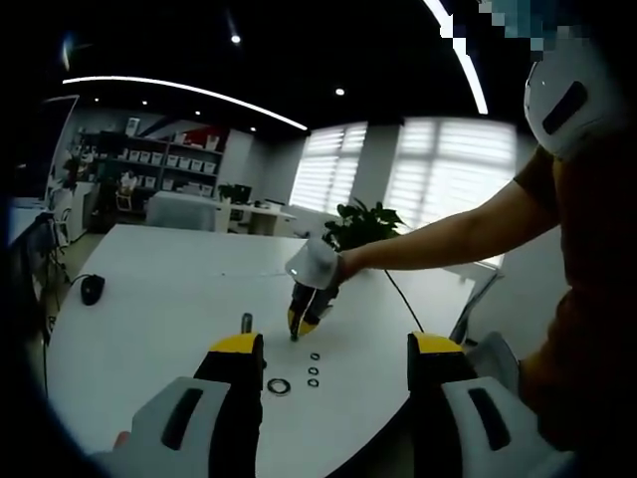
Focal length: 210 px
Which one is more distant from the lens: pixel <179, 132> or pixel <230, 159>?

Of the two, pixel <179, 132> and pixel <230, 159>, the farther is pixel <230, 159>.

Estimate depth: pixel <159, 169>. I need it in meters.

In this image, the depth of pixel <159, 169> is roughly 2.96 metres.

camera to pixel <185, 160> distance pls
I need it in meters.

Pixel <185, 160> lies at roughly 3.41 metres from the camera.

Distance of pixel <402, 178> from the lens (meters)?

The range from the camera to pixel <402, 178> is 2.69 metres.

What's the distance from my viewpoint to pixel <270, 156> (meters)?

Relative to the camera, pixel <270, 156> sits at a depth of 5.15 metres.

